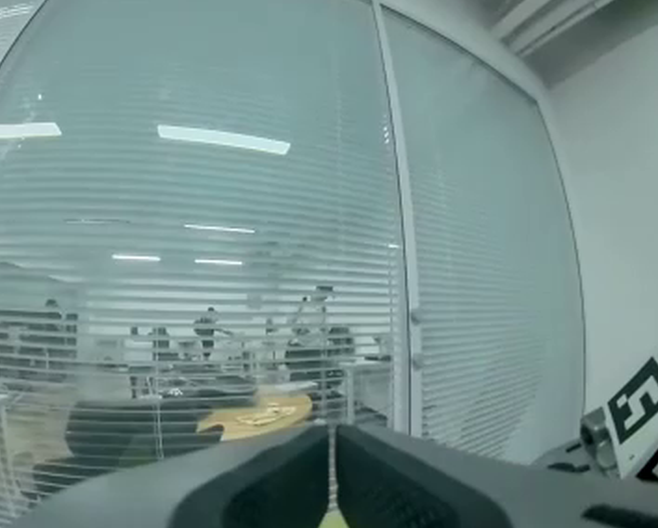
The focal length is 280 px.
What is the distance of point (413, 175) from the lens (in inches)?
28.41

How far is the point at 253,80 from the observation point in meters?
0.62

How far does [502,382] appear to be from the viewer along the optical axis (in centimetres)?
71.7

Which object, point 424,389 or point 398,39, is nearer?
point 424,389

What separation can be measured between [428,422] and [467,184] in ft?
2.27

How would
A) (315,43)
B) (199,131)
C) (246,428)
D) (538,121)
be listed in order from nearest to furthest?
1. (246,428)
2. (199,131)
3. (315,43)
4. (538,121)

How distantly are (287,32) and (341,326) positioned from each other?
82.0cm

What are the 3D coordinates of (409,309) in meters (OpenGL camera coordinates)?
(0.187, -0.104, -0.625)

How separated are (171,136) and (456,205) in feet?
2.42

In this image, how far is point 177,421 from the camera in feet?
1.41

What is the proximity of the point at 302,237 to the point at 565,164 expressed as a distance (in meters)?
1.52

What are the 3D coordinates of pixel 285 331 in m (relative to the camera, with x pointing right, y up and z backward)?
(-0.086, -0.133, -0.533)

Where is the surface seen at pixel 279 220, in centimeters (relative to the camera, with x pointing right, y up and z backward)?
(-10.1, 9.1, -57.2)

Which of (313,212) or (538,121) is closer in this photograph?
(313,212)

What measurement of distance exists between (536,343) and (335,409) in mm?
759

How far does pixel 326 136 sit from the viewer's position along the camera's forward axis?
65.5 centimetres

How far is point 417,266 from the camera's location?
26.01 inches

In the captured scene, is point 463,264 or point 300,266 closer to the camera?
point 300,266

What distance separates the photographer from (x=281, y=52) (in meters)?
0.67

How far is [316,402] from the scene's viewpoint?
1.731 feet

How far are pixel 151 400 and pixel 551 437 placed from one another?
4.294 feet

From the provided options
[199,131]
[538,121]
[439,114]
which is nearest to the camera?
[199,131]

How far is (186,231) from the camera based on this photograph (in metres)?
0.50
